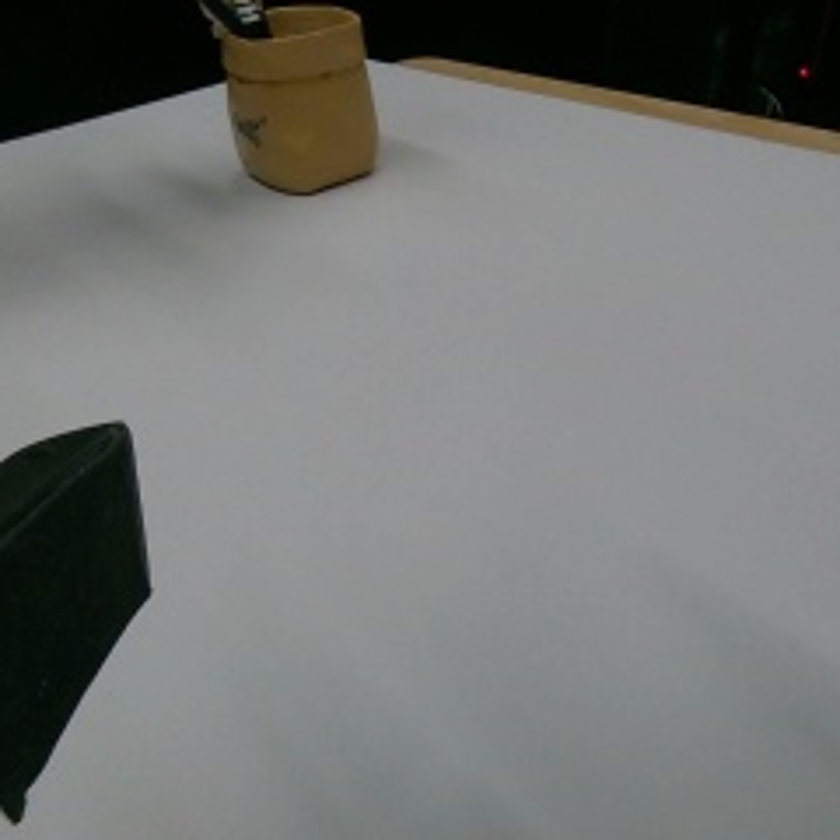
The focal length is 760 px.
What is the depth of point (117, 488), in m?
0.08
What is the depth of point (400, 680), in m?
0.17
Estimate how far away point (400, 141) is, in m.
0.45
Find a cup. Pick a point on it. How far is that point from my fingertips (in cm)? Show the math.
Where the fingertips would meet: pixel (503, 463), depth ≈ 11.2 cm
Cup: pixel (302, 99), depth ≈ 37.3 cm
Ahead = object depth − fingertip depth = 37.3 − 11.2 = 26.1 cm
Right of the fingertips ≈ -7.8 cm
Down from the fingertips ≈ -16.4 cm
Distance = √(ahead² + right² + down²) = √(26.1² + (-7.8)² + (-16.4)²) = 31.8 cm
